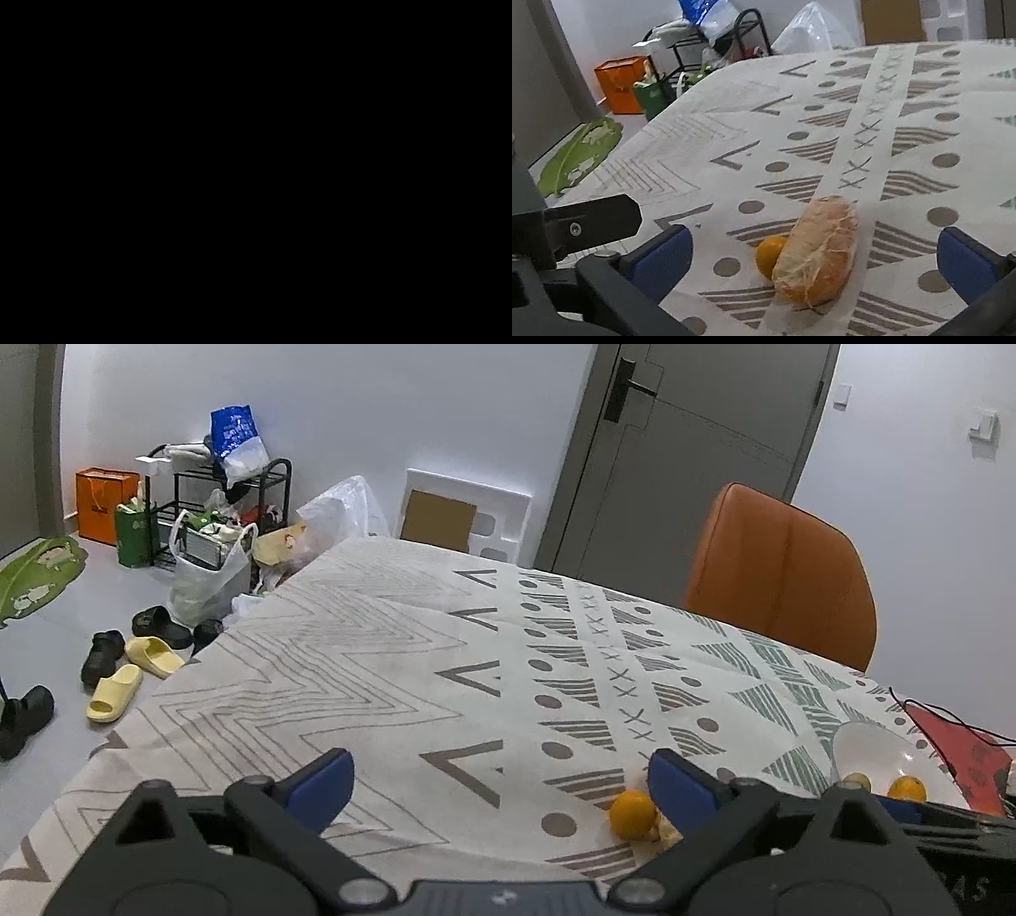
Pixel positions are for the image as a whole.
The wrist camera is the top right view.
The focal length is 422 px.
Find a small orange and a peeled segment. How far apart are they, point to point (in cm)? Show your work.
Small orange: pixel (771, 255), depth: about 22.1 cm
Peeled segment: pixel (816, 250), depth: about 21.1 cm
Gap across the image: about 2.5 cm
Depth gap = 22.1 - 21.1 = 1.0 cm
Distance = sqrt(gap across the image^2 + depth gap^2) = sqrt(2.5^2 + 1.0^2) = 2.7 cm
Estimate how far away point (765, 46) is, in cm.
195.3
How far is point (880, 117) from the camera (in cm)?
33.6
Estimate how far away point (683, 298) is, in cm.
22.8
